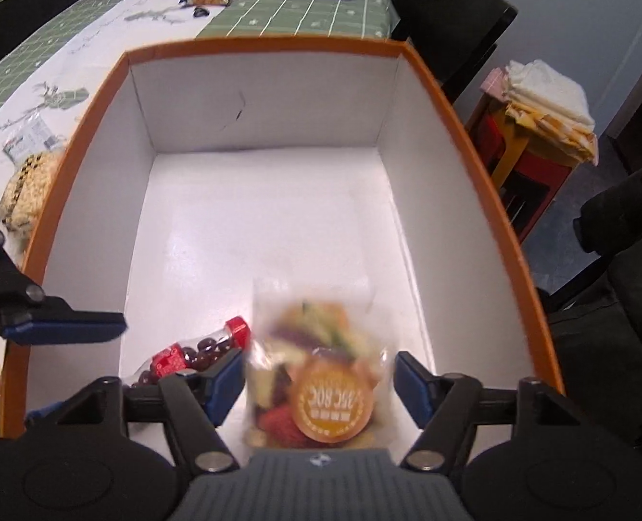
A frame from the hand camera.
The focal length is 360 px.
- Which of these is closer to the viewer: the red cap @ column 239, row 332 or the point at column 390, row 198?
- The red cap @ column 239, row 332.
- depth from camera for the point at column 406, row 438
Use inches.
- 7 inches.
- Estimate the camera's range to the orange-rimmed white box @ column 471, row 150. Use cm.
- 17 centimetres.
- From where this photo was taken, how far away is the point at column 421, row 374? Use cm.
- 11 centimetres.
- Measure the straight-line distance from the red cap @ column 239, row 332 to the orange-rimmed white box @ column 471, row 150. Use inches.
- 6 inches.
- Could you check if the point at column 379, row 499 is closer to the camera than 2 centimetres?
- No.
